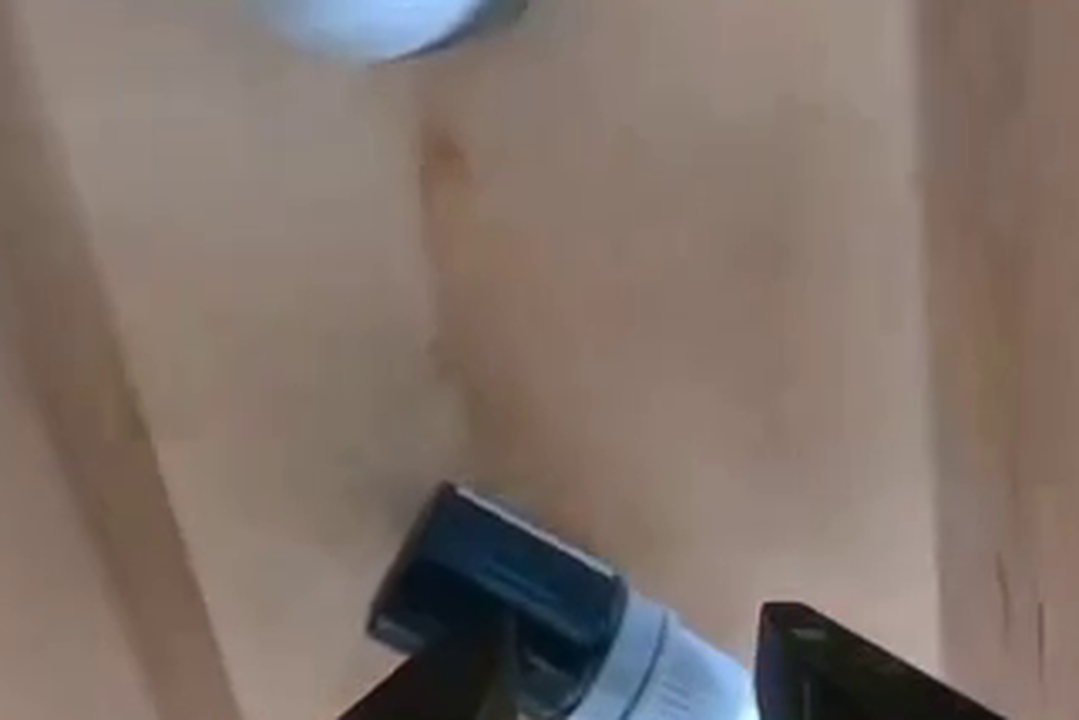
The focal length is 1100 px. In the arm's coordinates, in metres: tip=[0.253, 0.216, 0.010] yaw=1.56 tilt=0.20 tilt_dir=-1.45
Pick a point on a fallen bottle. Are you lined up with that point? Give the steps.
Fallen bottle: at (563, 647)
Spot straight below the gripper: (670, 560)
Error right in the picture ≈ -0.009 m
Error up in the picture ≈ -0.001 m
Picture right, in the arm's axes = (cos(yaw), sin(yaw)) = (cos(1.56), sin(1.56)) = (0.011, 1.000)
Picture up, in the arm's axes = (-sin(yaw), cos(yaw)) = (-1.000, 0.011)
Move = error right × picture right + error up × picture up = -0.009 × (0.011, 1.000) + (-0.001) × (-1.000, 0.011) = (0.001, -0.009) m
Goal = tip + move = (0.253, 0.216) + (0.001, -0.009) = (0.254, 0.207) m
Length of the move = √(0.001² + (-0.009)²) = 0.009 m
Lined up (within 0.02 m)? 0.009 < 0.02, so yes
